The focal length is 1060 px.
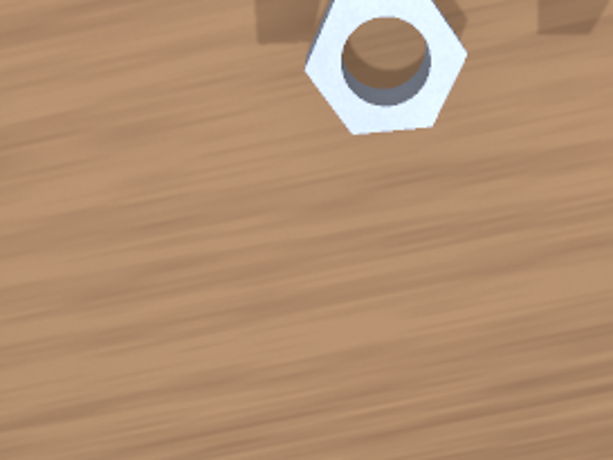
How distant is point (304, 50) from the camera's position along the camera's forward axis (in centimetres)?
20.5

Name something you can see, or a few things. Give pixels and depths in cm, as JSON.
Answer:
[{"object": "nut", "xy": [398, 99], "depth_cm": 19.7}]

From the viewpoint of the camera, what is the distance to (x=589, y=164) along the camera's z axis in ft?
0.692

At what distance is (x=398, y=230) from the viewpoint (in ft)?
0.713

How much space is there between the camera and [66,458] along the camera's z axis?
0.239 metres

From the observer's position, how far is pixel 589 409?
0.231 m

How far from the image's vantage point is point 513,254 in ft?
0.717
